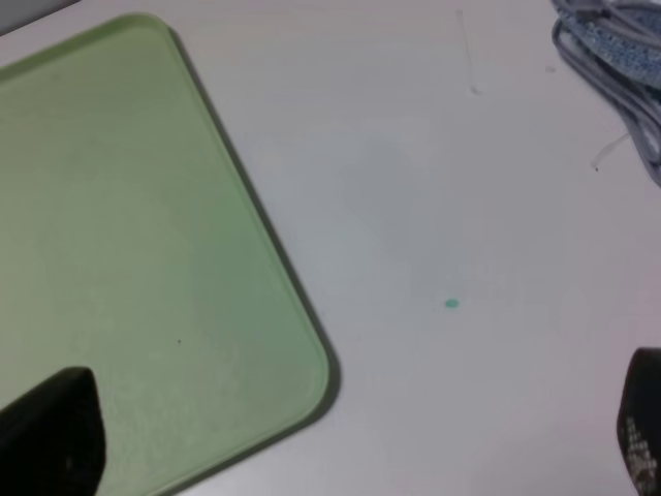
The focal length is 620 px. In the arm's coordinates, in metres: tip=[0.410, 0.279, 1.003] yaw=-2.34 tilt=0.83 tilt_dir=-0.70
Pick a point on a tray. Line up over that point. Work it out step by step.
Tray: at (143, 273)
Spot straight below the gripper: (376, 495)
Offset right in the image ≈ -0.163 m
Offset up in the image ≈ 0.150 m
Image right, in the arm's axes = (cos(yaw), sin(yaw)) = (cos(-2.34), sin(-2.34)) = (-0.696, -0.718)
Image up, in the arm's axes = (-sin(yaw), cos(yaw)) = (0.718, -0.696)
Move = offset right × image right + offset up × image up = -0.163 × (-0.696, -0.718) + 0.150 × (0.718, -0.696) = (0.221, 0.013) m
Goal = tip + move = (0.410, 0.279) + (0.221, 0.013) = (0.631, 0.292) m
Distance to move = √(0.221² + 0.013²) = 0.221 m
Lined up before the move (within 0.02 m)? 0.221 ≥ 0.02, so no
